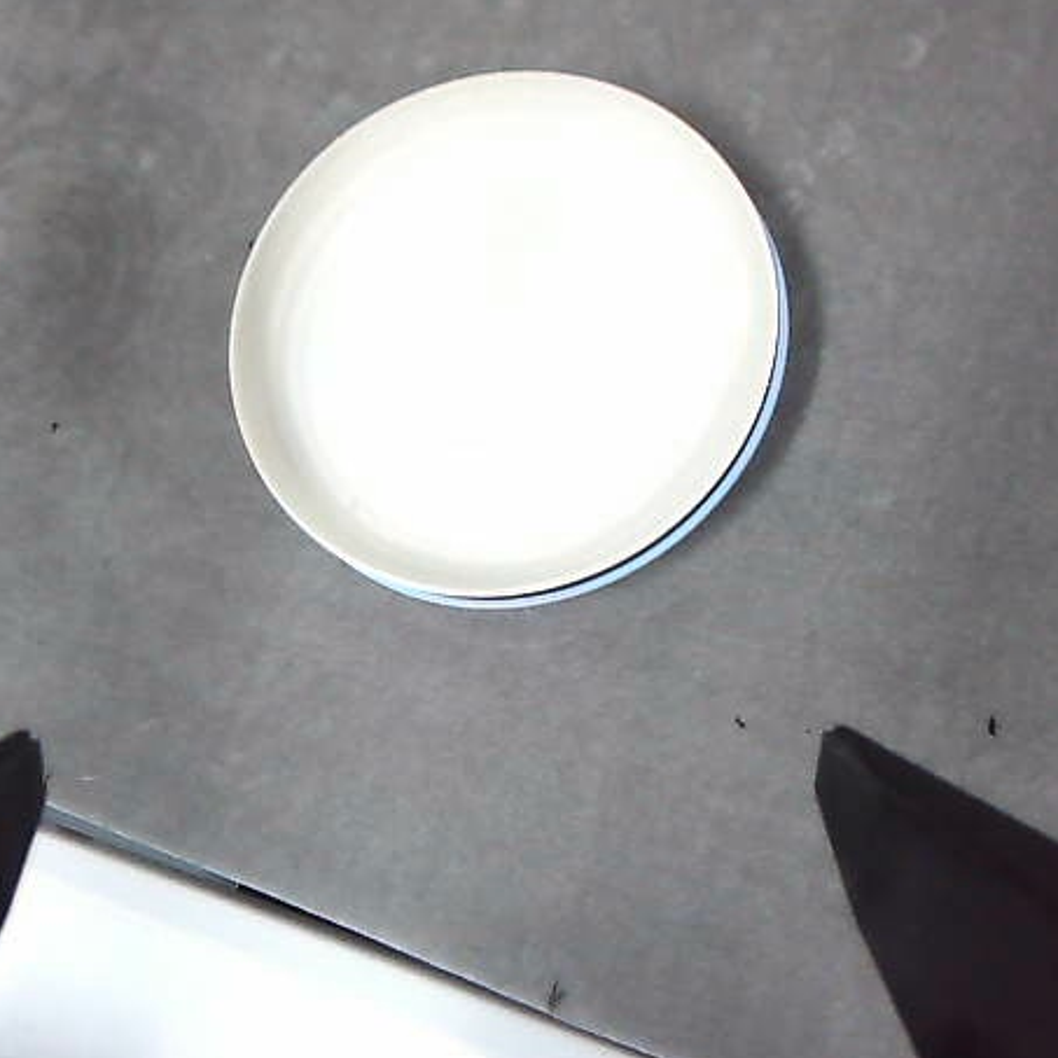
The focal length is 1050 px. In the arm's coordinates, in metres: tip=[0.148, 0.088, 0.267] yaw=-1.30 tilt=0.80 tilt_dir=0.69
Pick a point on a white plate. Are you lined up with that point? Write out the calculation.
White plate: at (507, 328)
Going straight down, the gripper lands at: (722, 849)
Gap right in the image ≈ -0.062 m
Gap up in the image ≈ 0.195 m
Image right, in the arm's axes = (cos(yaw), sin(yaw)) = (cos(-1.30), sin(-1.30)) = (0.267, -0.964)
Image up, in the arm's axes = (-sin(yaw), cos(yaw)) = (0.964, 0.267)
Move = gap right × image right + gap up × image up = -0.062 × (0.267, -0.964) + 0.195 × (0.964, 0.267) = (0.171, 0.112) m
New position = tip + move = (0.148, 0.088) + (0.171, 0.112) = (0.319, 0.200) m
Distance to move = √(0.171² + 0.112²) = 0.204 m
Lined up (within 0.02 m)? 0.204 ≥ 0.02, so no
